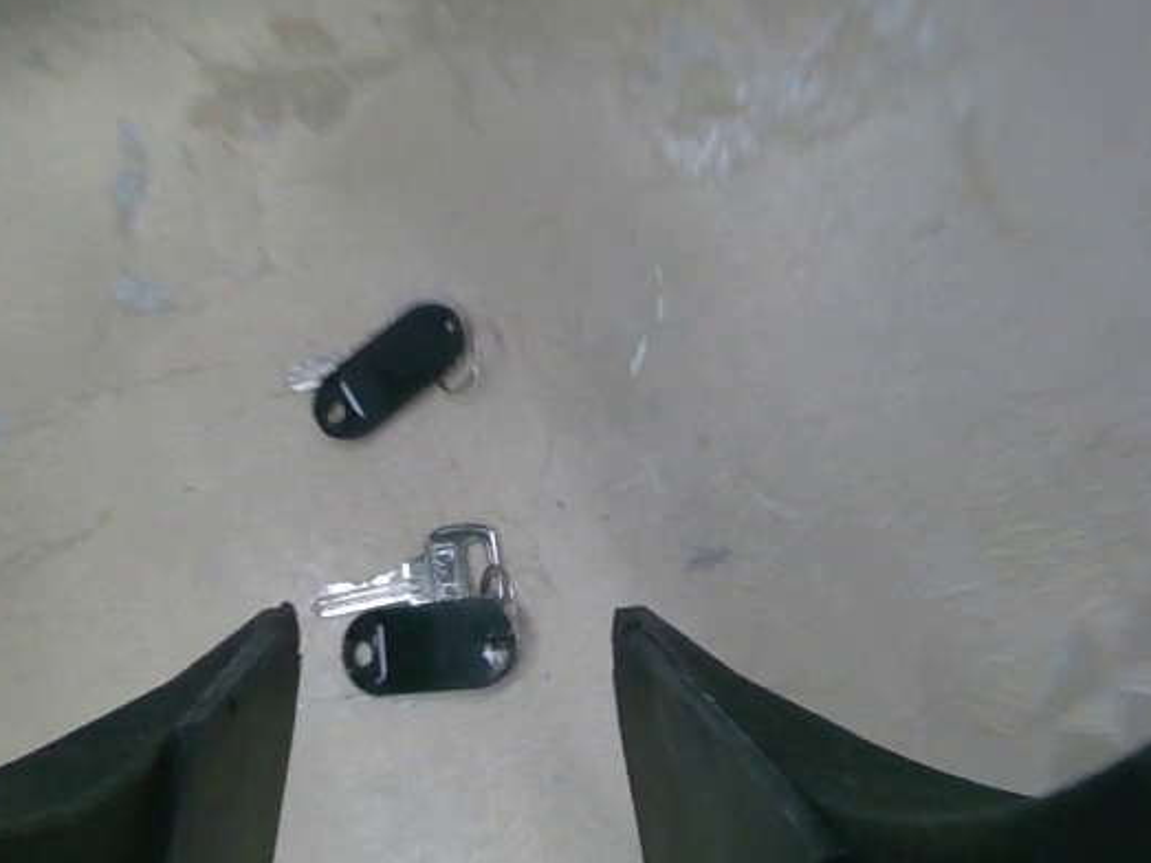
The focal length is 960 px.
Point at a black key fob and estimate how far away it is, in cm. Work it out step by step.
Pixel: (421, 648)
Edges: (424, 605), (433, 690)
Size in the image = sqrt((433 - 424)^2 + (690 - 605)^2) = 85 px
Actual size: about 2.1 cm
Distance from the camera = focal length * actual size / size in the image = 960 * 2.1 / 85 = 23.7 cm
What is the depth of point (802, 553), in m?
0.221
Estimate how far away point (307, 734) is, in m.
0.251
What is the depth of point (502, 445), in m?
0.251
